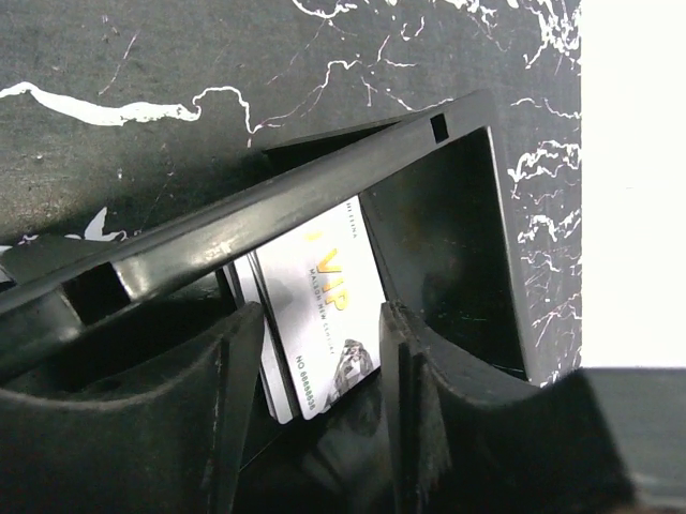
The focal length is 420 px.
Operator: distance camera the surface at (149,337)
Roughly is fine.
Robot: Around 14 cm.
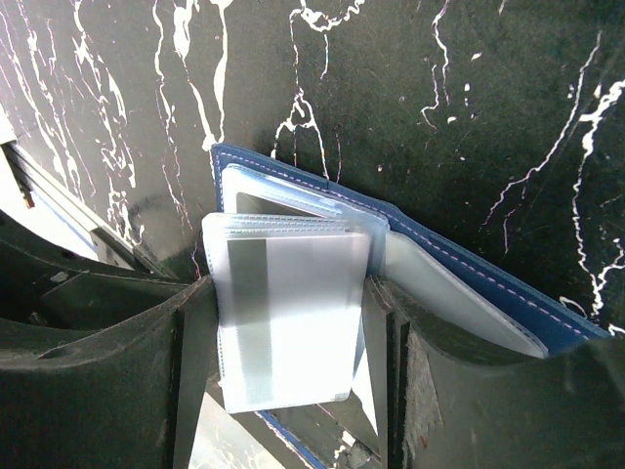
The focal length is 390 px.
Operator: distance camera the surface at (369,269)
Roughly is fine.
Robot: Around 14 cm.
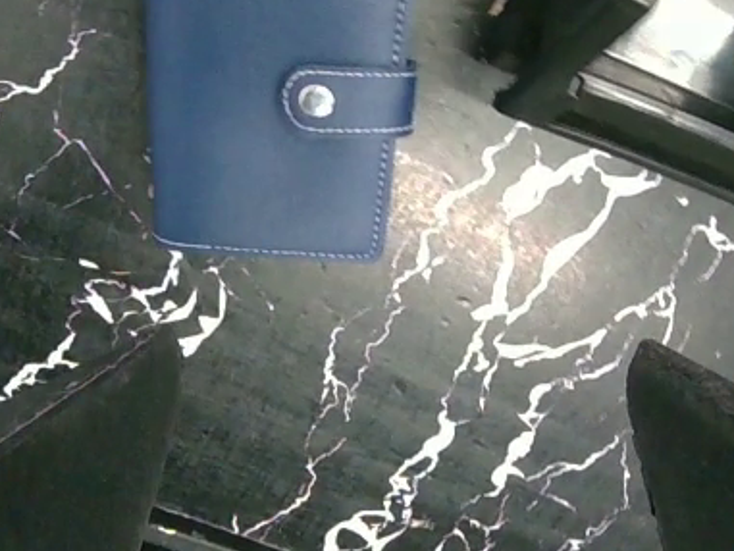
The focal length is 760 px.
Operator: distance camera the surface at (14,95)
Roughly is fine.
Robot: Around 24 cm.
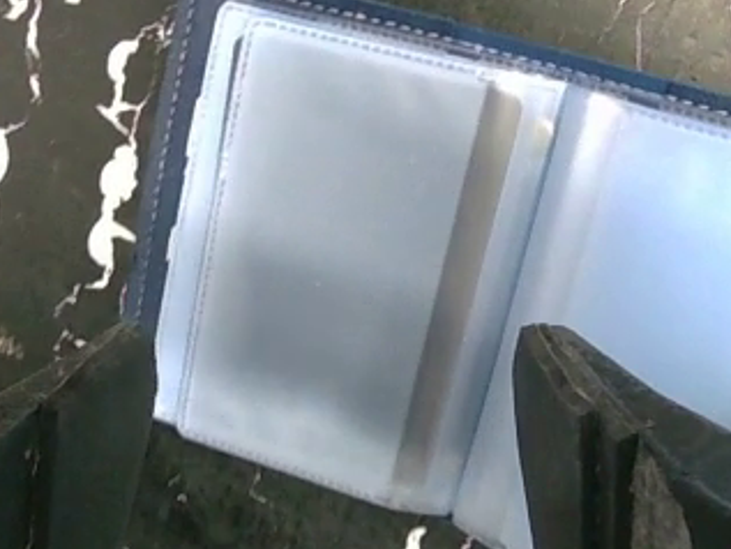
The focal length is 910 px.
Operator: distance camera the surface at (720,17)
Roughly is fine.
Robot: Around 17 cm.
